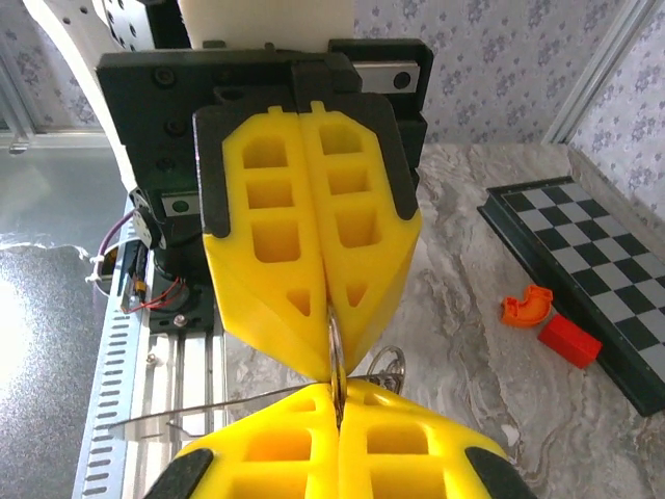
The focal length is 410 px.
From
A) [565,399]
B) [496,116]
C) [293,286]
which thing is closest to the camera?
[293,286]

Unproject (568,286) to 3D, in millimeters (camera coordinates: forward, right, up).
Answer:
(526, 307, -47)

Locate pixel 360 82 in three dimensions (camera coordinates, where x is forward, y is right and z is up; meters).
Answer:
(0.115, 0.007, 0.047)

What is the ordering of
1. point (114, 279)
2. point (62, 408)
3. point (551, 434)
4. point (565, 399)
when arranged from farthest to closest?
point (114, 279)
point (565, 399)
point (551, 434)
point (62, 408)

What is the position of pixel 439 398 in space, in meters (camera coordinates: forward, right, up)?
(0.445, 0.116, -0.164)

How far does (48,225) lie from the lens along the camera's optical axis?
1.740ft

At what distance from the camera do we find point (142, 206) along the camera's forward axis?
1.324 ft

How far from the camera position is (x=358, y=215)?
0.316ft

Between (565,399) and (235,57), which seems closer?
(235,57)

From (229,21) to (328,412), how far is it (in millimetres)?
110

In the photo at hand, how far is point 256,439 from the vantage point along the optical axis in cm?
7.1

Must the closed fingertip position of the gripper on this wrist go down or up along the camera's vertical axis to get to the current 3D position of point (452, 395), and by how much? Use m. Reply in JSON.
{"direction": "down", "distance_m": 0.126}

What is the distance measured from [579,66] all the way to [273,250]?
3.004 feet

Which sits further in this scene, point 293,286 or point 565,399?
point 565,399

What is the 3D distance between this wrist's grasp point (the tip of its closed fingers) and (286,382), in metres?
0.361

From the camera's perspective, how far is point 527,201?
2.071 feet

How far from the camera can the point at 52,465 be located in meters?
0.359

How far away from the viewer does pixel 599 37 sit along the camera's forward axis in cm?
74.2

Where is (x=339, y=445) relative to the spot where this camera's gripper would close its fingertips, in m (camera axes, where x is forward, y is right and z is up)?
(-0.029, 0.000, 0.004)

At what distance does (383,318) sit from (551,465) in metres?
0.430

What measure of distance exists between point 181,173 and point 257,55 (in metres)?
0.046

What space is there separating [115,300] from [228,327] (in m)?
0.435

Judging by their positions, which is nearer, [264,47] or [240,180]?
[240,180]

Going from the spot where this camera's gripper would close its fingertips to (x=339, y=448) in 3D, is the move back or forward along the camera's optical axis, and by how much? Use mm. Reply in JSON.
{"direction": "back", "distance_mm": 29}

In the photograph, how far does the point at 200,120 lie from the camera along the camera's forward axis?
10.0 centimetres

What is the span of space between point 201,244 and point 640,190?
0.771 m

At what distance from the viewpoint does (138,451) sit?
37.3 centimetres
